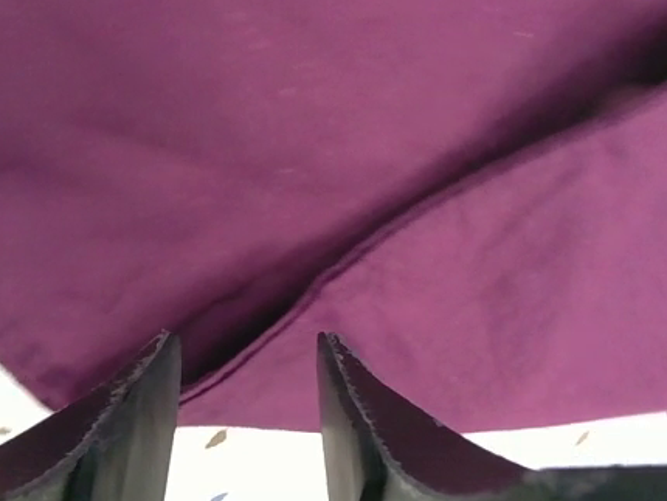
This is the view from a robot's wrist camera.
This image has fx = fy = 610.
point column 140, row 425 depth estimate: 3.8 inches
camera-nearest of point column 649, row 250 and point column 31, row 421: Point column 31, row 421
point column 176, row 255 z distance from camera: 8.1 inches
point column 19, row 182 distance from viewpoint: 6.6 inches
